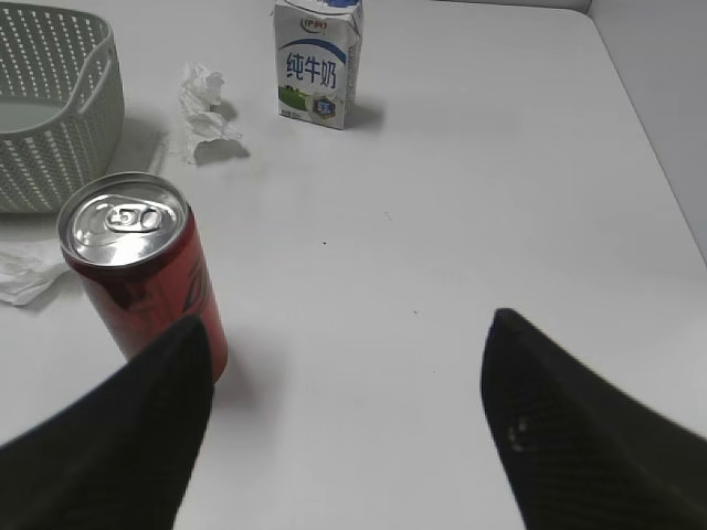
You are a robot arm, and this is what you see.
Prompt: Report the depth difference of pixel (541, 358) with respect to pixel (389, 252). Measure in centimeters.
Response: -32.3 centimetres

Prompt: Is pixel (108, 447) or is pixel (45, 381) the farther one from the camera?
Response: pixel (45, 381)

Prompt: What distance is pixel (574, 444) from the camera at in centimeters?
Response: 7.7 centimetres

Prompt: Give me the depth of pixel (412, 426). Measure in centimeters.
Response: 32.8 centimetres

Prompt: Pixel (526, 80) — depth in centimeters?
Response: 54.9 centimetres

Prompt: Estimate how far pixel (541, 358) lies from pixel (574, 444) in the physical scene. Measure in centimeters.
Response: 1.9 centimetres

